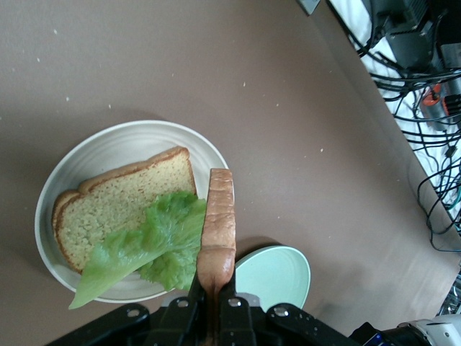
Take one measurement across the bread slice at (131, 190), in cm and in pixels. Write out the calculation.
Real size ≈ 14.7 cm
Edges: (57, 242), (188, 152)
Apparent size = √((188 - 57)² + (242 - 152)²) = 159 px
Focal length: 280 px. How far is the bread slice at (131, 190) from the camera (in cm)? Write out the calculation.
Depth = focal length · real size / apparent size = 280 · 14.7 / 159 = 25.9 cm
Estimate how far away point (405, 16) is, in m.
0.40
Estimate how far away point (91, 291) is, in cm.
23.3
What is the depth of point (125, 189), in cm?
26.9
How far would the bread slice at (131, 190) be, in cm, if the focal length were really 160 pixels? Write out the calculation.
Depth = focal length · real size / apparent size = 160 · 14.7 / 159 = 14.8 cm
